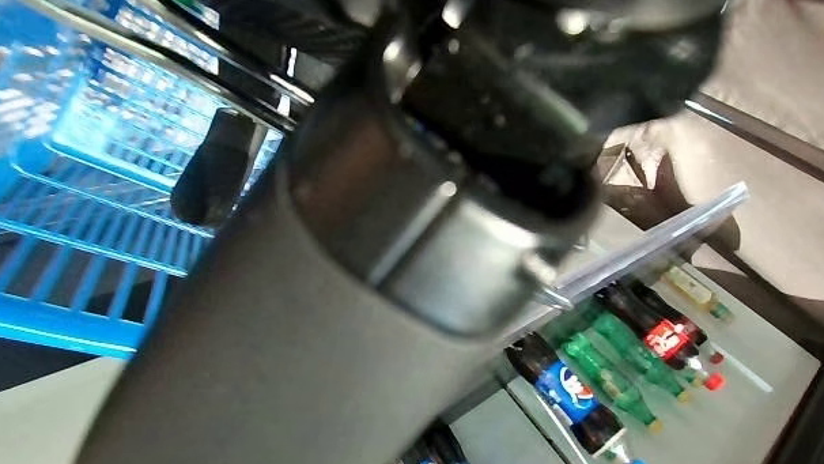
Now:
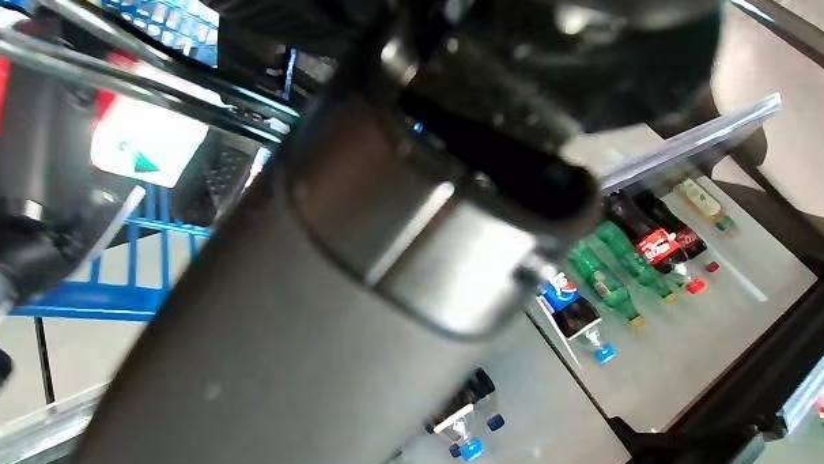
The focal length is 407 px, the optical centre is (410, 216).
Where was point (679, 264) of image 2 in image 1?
[691, 358]
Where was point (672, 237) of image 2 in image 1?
[679, 329]
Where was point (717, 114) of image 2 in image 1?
[688, 205]
